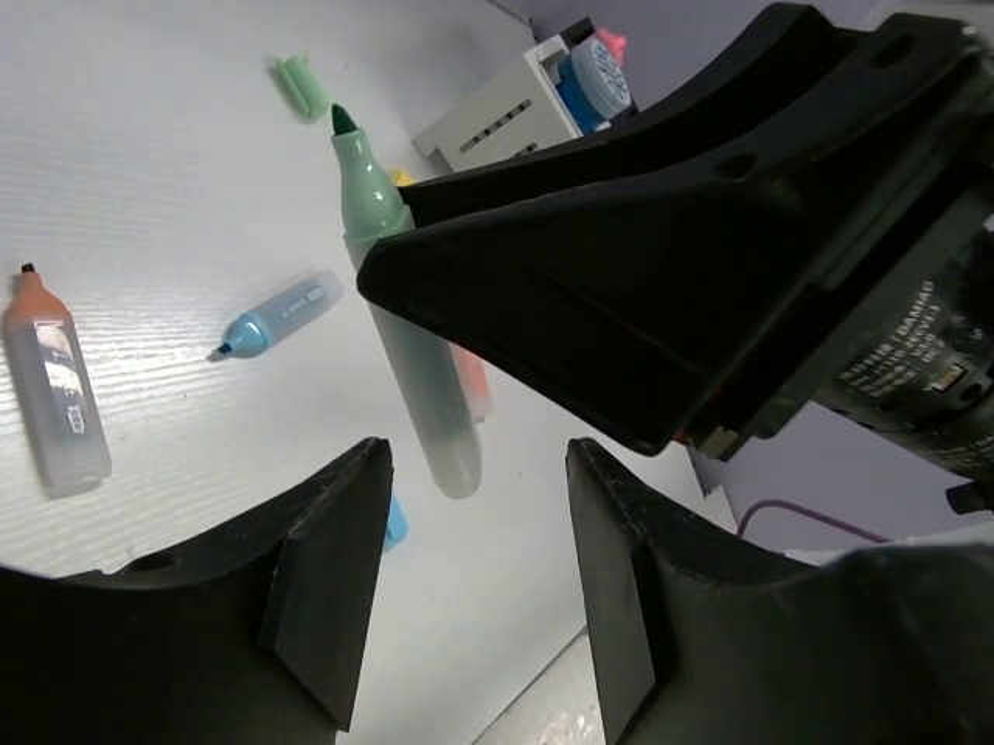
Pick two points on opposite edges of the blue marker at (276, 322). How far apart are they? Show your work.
Physical span ≈ 2.3 cm
Edges: (264, 303), (286, 337)
Apparent span = √((286 − 264)² + (337 − 303)²) = 40 px
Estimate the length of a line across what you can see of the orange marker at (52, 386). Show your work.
Physical span ≈ 10.2 cm
Edges: (21, 269), (81, 492)
Apparent span = √((81 − 21)² + (492 − 269)²) = 231 px
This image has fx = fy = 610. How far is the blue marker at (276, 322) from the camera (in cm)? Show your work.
Distance = focal length × physical span ÷ apparent span = 610 × 2.3 ÷ 40 = 35.1 cm
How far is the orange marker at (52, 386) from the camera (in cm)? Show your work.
Distance = focal length × physical span ÷ apparent span = 610 × 10.2 ÷ 231 = 26.9 cm
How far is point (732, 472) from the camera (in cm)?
83.4
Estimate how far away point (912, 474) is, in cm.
71.2
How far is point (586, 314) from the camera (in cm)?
13.1
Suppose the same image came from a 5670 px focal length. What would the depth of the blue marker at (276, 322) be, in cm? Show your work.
Distance = focal length × physical span ÷ apparent span = 5670 × 2.3 ÷ 40 = 326.0 cm
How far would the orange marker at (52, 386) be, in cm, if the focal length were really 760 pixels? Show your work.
Distance = focal length × physical span ÷ apparent span = 760 × 10.2 ÷ 231 = 33.6 cm
